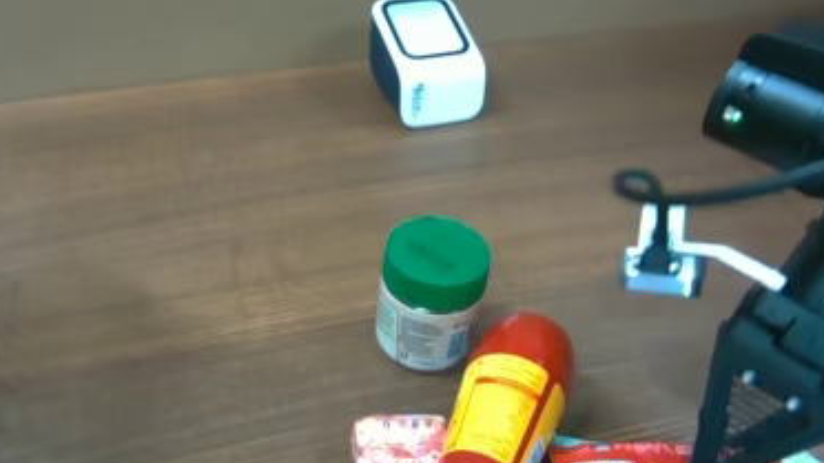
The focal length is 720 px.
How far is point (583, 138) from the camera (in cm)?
69.6
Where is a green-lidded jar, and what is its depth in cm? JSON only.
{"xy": [435, 251], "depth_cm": 44.8}
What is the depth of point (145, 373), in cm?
48.0
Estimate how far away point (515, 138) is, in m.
0.70
